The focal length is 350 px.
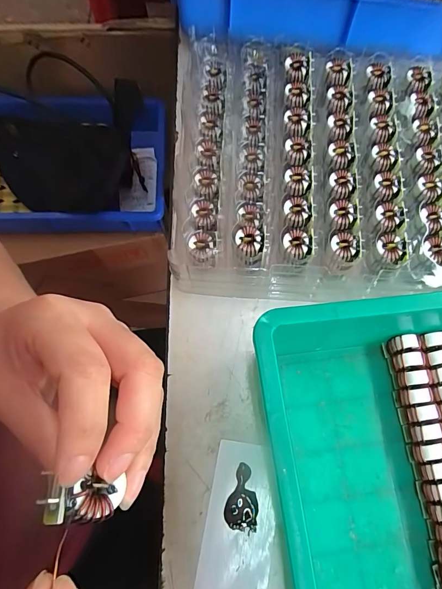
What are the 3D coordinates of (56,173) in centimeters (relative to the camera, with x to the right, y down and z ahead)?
(-27.8, -19.8, 69.5)

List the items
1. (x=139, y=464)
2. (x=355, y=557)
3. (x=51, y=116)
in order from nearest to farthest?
(x=139, y=464) < (x=355, y=557) < (x=51, y=116)

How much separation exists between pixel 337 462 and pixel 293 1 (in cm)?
44.2

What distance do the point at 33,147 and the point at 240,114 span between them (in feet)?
1.546

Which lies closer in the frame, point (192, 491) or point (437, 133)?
point (192, 491)

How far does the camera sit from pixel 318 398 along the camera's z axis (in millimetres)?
284

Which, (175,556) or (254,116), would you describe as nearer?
(175,556)

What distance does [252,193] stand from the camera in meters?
0.340

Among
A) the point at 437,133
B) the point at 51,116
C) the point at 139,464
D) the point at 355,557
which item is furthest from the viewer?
the point at 51,116

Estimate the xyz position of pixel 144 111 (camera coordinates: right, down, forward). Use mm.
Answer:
(-135, -332, 751)

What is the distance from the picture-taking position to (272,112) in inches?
14.52

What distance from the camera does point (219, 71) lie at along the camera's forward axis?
0.391m

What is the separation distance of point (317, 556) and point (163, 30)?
733 millimetres

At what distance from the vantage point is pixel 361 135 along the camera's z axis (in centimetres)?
34.2

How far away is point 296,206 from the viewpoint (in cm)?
31.4

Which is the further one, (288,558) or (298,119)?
(298,119)

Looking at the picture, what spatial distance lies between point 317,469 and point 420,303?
15.5cm

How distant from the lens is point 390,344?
0.926 feet

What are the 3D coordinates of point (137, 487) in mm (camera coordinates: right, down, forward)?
(-35, 84, 144)

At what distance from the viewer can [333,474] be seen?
10.24 inches

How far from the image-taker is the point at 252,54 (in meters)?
0.393

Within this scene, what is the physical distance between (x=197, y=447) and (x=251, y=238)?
0.181 m

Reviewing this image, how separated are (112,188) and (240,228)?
1.382 feet
